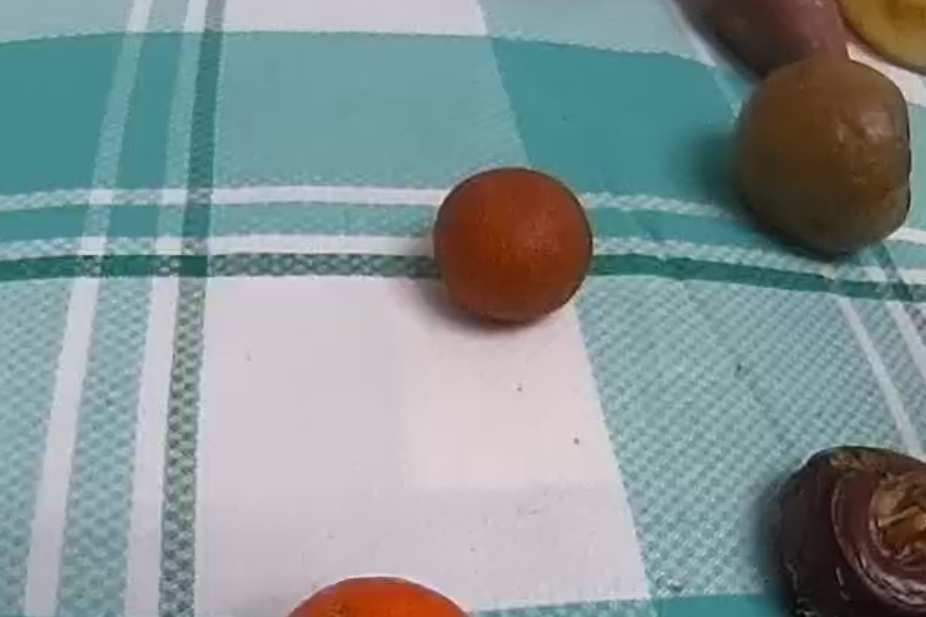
Reply with right or left: which side of the brown-green round fruit at (822, 152) is the darker orange fruit at (511, 245) on in the image?
Answer: Left
Using the darker orange fruit at (511, 245) as the anchor, which vertical direction in the image is the brown-green round fruit at (822, 152)? Answer up or down.
Answer: Up
Would you say the darker orange fruit at (511, 245) is narrower than 0.053 meters? Answer yes or no.
Answer: Yes
